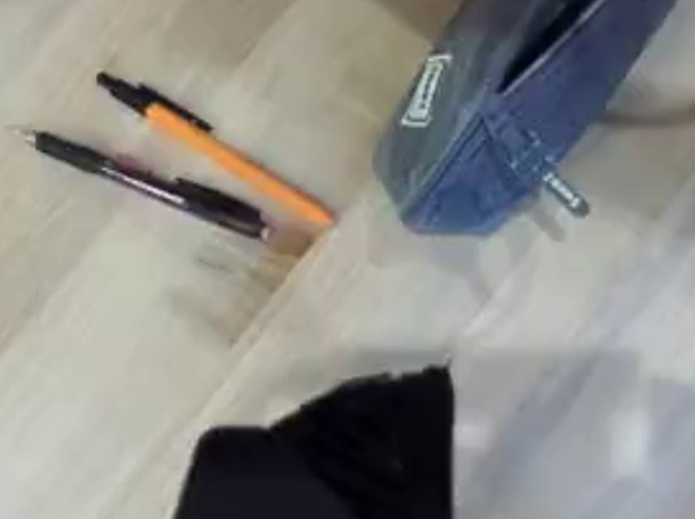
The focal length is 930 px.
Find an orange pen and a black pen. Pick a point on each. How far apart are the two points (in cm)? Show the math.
Orange pen: at (166, 118), depth ≈ 48.3 cm
Black pen: at (204, 202), depth ≈ 48.0 cm
Gap in the image plane ≈ 4.9 cm
Depth gap = 48.3 - 48.0 = 0.3 cm
Total distance = √(gap in the image plane² + depth gap²) = √(4.9² + 0.3²) = 4.9 cm
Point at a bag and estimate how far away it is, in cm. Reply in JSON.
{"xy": [568, 6], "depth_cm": 44.5}
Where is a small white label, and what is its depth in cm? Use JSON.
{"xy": [421, 108], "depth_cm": 44.0}
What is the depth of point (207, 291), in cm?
48.2
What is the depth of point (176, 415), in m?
0.475
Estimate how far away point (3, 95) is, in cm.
49.1
